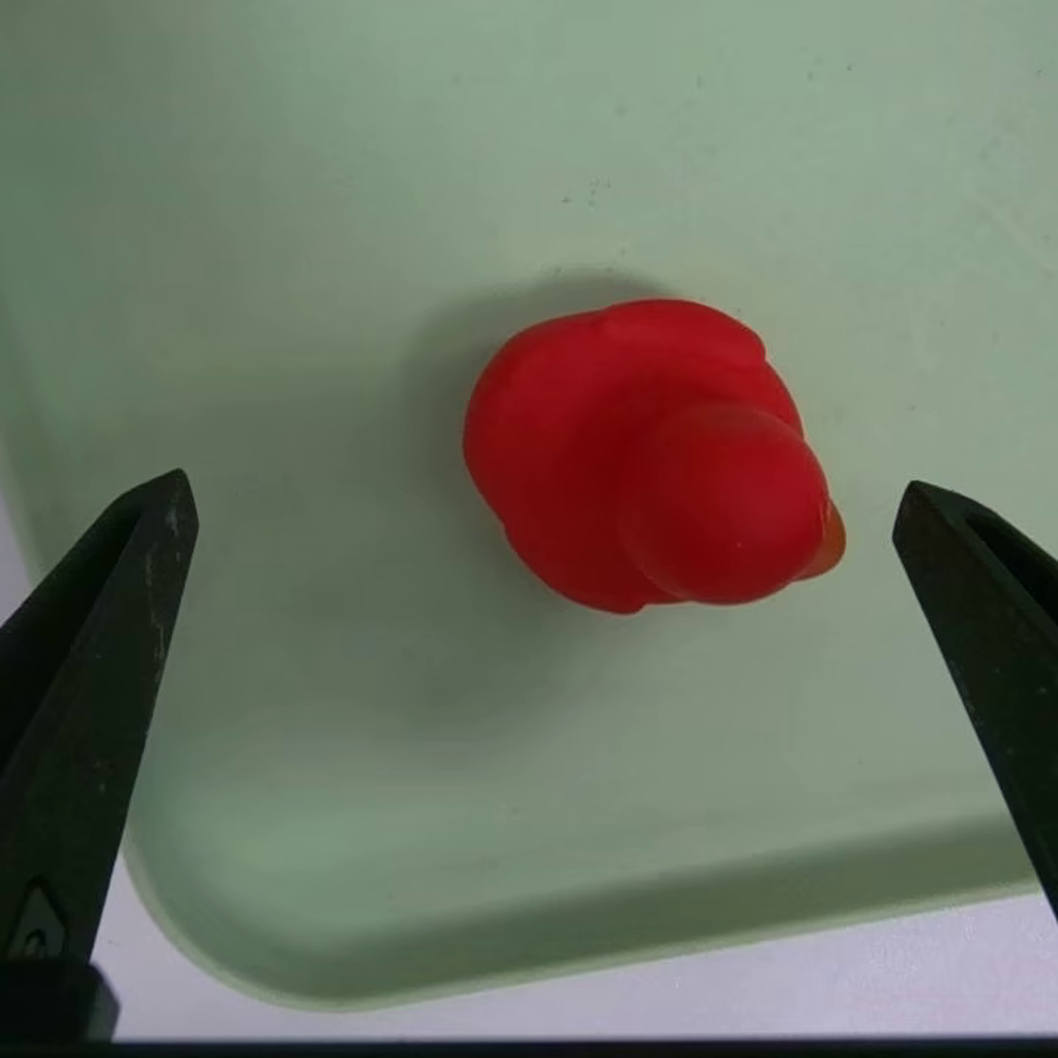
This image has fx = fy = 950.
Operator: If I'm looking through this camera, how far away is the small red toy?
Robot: 11.9 cm
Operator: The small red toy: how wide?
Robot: 4.5 cm
